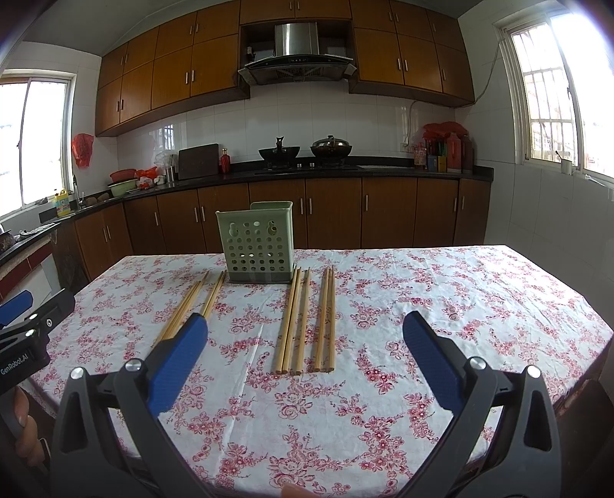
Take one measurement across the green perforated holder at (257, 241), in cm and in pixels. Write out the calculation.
True span ≈ 13.1 cm
Edges: (221, 244), (293, 242)
Span in pixels = sqrt((293 - 221)^2 + (244 - 242)^2) = 72 px
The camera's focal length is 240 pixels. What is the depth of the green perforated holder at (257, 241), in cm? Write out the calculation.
Distance = focal length * true span / span in pixels = 240 * 13.1 / 72 = 43.7 cm
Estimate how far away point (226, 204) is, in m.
1.527
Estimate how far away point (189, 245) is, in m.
1.631
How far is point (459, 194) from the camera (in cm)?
148.5
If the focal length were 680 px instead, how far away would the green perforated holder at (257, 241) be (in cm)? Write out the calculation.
Distance = focal length * true span / span in pixels = 680 * 13.1 / 72 = 123.7 cm
